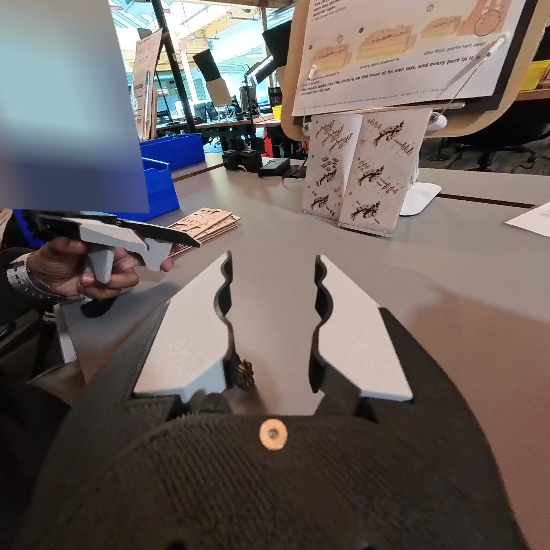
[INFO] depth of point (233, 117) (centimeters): 292.2
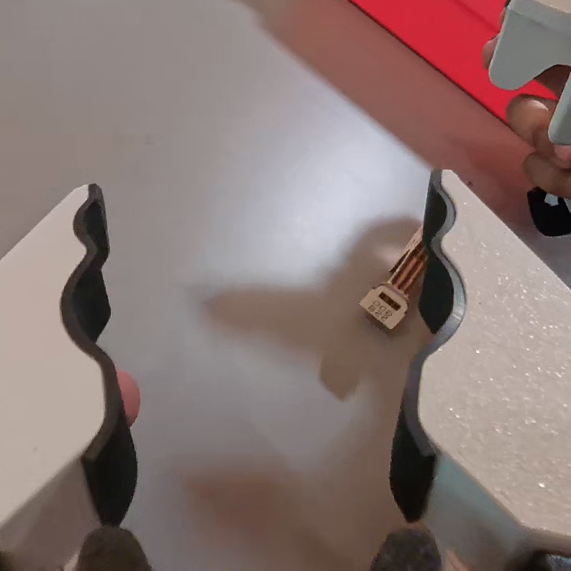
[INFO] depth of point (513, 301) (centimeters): 9.5
